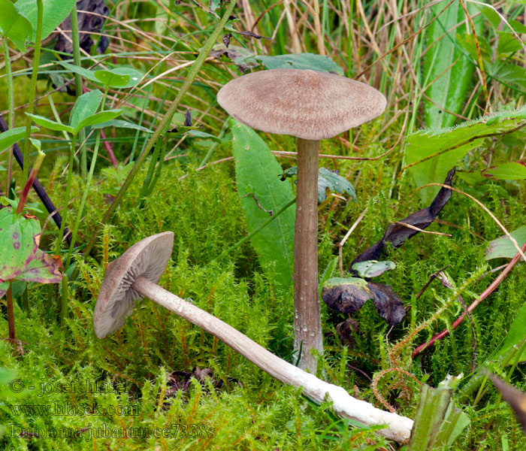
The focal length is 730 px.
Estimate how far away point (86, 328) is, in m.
0.197
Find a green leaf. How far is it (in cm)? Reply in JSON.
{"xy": [268, 198], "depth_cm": 21.7}
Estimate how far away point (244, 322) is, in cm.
19.7
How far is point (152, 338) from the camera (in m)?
0.194
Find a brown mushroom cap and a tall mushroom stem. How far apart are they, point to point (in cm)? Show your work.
Brown mushroom cap: pixel (300, 102), depth ≈ 16.2 cm
Tall mushroom stem: pixel (278, 364), depth ≈ 17.9 cm
Offset across the image ≈ 6.1 cm
Depth offset = 17.9 - 16.2 = 1.7 cm
Straight-line distance = sqrt(offset across the image^2 + depth offset^2) = sqrt(6.1^2 + 1.7^2) = 6.3 cm
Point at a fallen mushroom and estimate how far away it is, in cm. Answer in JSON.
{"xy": [145, 281], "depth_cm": 18.5}
